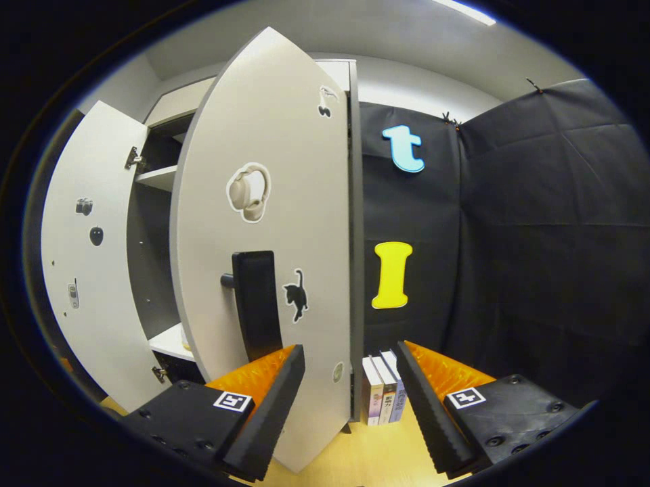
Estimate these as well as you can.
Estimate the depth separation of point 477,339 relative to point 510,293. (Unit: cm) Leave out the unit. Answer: 11.8
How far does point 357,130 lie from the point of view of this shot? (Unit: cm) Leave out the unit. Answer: 31.9
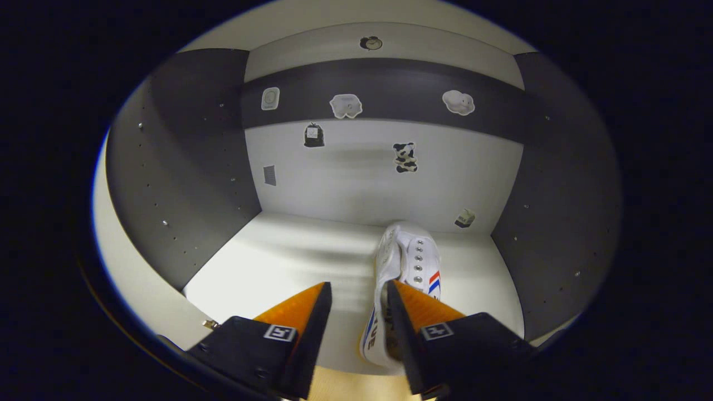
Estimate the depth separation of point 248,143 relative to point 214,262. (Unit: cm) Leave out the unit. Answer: 6.2
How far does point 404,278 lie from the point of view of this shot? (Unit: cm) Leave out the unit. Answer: 14.7
